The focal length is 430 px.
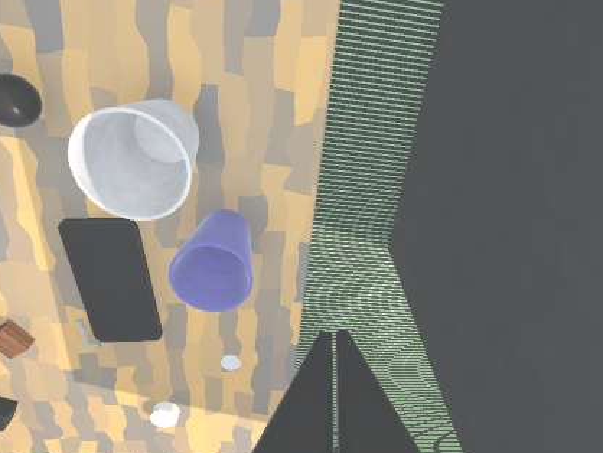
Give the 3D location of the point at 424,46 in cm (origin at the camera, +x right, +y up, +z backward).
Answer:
(30.5, 43.3, -107.5)

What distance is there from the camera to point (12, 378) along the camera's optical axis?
1.826 ft

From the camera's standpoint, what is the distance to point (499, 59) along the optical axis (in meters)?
0.716

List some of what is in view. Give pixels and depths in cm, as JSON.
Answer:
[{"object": "coin", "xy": [230, 362], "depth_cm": 54.7}, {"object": "cap", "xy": [165, 414], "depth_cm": 56.9}, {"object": "hex key", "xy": [85, 336], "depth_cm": 52.1}, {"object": "phone", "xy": [111, 277], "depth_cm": 48.2}, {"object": "ball", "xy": [10, 100], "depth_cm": 37.2}, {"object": "cup", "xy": [136, 157], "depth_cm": 41.0}]

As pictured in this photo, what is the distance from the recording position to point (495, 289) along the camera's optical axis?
0.638 meters

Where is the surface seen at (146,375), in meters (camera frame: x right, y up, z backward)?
(-0.196, -0.193, -0.557)

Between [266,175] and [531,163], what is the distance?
15.03 inches

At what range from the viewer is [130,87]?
0.405 meters

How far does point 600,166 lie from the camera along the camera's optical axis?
44.9 cm

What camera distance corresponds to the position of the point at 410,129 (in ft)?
3.811

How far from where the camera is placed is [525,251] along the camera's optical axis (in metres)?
0.570

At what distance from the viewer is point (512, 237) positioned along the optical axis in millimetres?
607

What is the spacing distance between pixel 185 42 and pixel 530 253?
0.478 m
